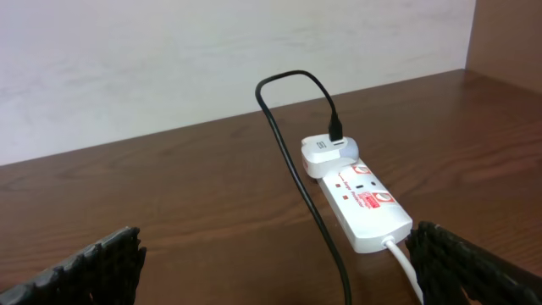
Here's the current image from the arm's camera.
- further back: the white adapter seen at 326,152 or the point at 182,114: the point at 182,114
- straight-line distance the pale wall seen at 212,51 to the point at 484,186: 19.5 in
- the point at 192,270 depth estimate: 11.3 in
- depth order the socket seen at 360,203 vs the pale wall seen at 212,51 - farther: the pale wall
- the point at 387,194 depth: 11.9 in
- the socket seen at 360,203 distance from the white adapter seen at 326,152: 2.9 in
- more remote of the point at 484,186 and the point at 289,14: the point at 289,14
- viewer distance to the point at 541,190: 12.0 in
